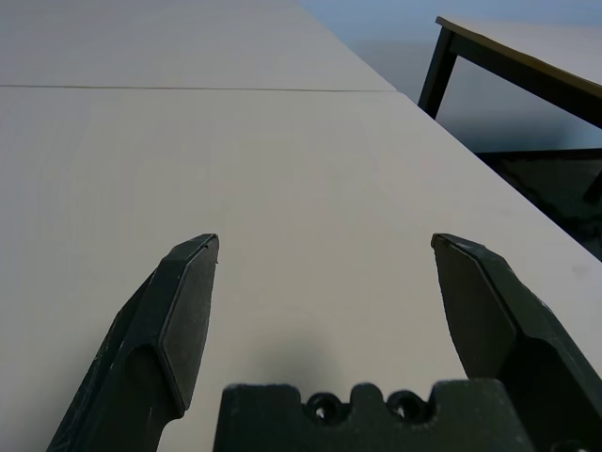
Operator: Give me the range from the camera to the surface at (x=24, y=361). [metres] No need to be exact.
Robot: 0.16 m
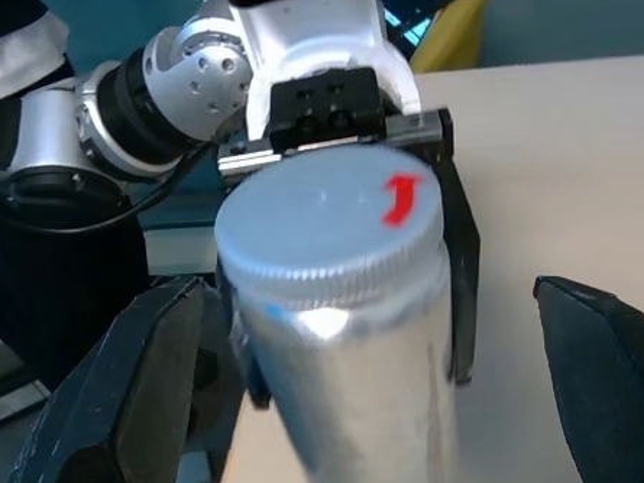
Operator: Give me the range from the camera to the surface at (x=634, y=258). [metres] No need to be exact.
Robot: 0.40 m
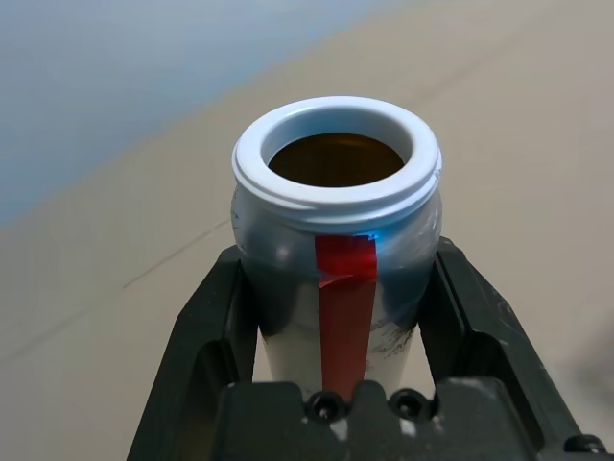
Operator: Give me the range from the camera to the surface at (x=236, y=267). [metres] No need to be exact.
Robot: 0.10 m
